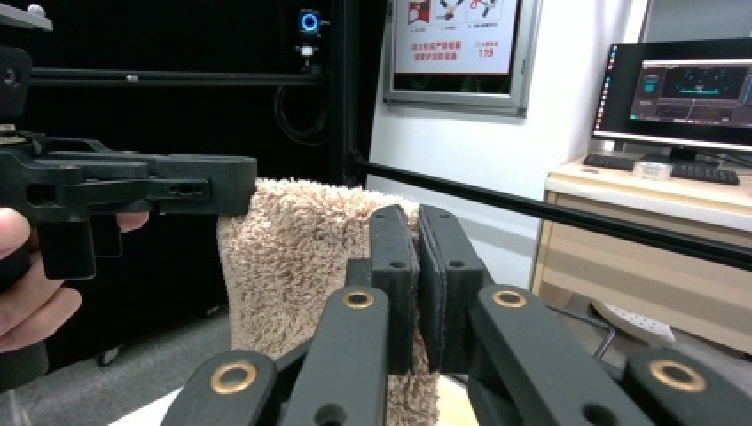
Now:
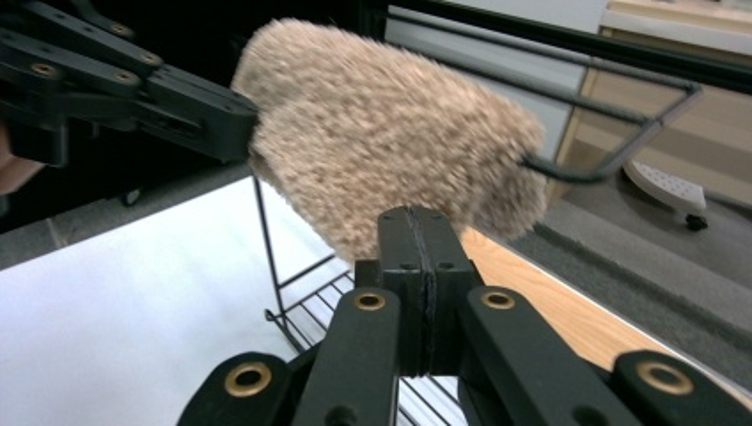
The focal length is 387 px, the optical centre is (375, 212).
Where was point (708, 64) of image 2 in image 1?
[635, 228]
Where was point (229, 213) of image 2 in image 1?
hidden
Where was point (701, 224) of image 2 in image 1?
hidden
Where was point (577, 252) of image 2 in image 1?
hidden
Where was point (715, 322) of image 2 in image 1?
out of view
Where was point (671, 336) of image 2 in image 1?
out of view
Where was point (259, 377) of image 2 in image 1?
on the gripper
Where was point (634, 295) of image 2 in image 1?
out of view
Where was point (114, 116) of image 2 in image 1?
moved
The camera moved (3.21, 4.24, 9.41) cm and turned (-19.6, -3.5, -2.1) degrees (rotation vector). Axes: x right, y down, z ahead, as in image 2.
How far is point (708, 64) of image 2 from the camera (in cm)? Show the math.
Same point in image 1: (635, 228)
Lens distortion: small
Corrected for the turn = (635, 228) rotated by (19.6, 3.5, 2.1) degrees = (685, 101)
Parallax in y = 101 - 64 = 37 px
Pixels from centre = 101 - 212 = -111 px
Depth = (focal length * move down - pixels from centre * move ahead) / parallax = (387 * 4.24 - (-111) * 9.41) / 37 = (1640.88 - (-1044.51)) / 37 = 2685.39 / 37 = 72.6 cm
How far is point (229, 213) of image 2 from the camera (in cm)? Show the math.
Same point in image 1: hidden, so can't triangulate
Depth ~ 49.6 cm
